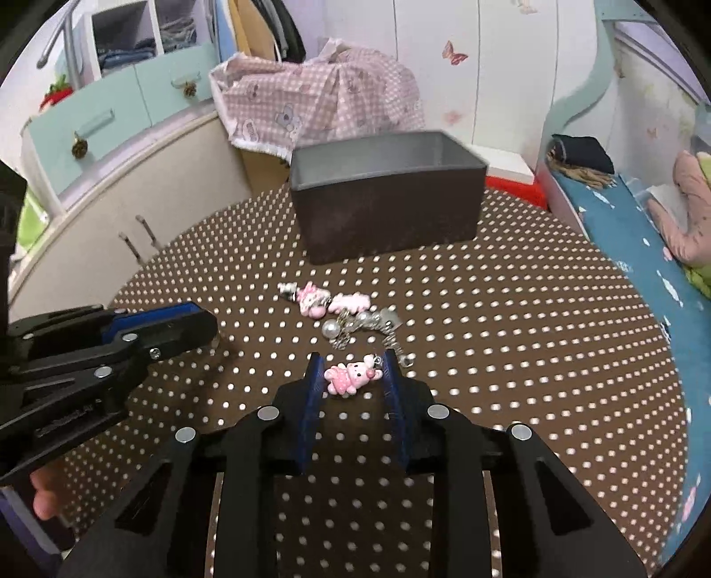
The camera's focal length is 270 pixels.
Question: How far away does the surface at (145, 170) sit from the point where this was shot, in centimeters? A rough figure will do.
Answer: 53 cm

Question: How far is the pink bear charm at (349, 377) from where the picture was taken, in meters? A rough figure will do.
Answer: 0.14 m

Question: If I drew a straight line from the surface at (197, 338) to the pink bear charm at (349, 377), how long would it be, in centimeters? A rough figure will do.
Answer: 8 cm

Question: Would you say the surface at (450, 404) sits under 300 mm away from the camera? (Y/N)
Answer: Y

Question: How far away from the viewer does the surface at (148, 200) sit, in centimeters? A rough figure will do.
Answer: 56 cm

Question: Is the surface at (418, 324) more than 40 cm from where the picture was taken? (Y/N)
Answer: N

